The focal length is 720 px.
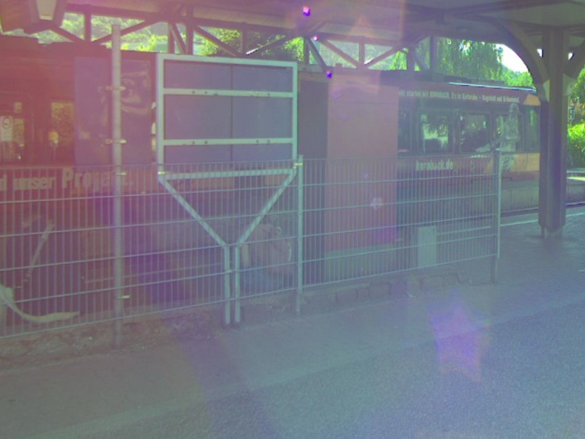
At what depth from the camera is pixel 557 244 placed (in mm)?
10011

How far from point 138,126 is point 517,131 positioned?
19.3 metres

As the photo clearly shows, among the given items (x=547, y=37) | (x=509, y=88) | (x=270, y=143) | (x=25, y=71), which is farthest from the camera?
(x=509, y=88)

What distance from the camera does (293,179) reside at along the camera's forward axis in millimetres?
5800

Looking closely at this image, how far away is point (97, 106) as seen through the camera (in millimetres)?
4964

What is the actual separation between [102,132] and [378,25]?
20.0ft

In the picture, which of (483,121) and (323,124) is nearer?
(323,124)

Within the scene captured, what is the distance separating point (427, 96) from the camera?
1999 centimetres

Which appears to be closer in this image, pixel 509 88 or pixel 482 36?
pixel 482 36

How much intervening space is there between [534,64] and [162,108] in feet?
23.2

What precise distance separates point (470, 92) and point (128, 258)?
13044 millimetres

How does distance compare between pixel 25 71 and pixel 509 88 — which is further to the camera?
pixel 509 88

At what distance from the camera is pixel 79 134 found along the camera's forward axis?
4.90 m

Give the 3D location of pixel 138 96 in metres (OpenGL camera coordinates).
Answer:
(-1.07, 0.83, -5.09)

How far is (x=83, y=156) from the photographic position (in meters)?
4.94

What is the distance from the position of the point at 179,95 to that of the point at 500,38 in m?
7.71

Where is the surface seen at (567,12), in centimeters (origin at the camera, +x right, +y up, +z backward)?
(368, 264, -917)

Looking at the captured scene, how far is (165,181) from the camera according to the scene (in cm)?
520

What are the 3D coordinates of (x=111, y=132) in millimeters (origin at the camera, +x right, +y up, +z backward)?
(-1227, 578, -5008)

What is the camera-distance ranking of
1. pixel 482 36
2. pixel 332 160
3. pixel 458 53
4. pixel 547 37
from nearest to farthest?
1. pixel 332 160
2. pixel 547 37
3. pixel 482 36
4. pixel 458 53

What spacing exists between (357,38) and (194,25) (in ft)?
20.9

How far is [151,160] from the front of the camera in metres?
5.17

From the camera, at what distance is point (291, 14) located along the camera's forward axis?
9.34 metres
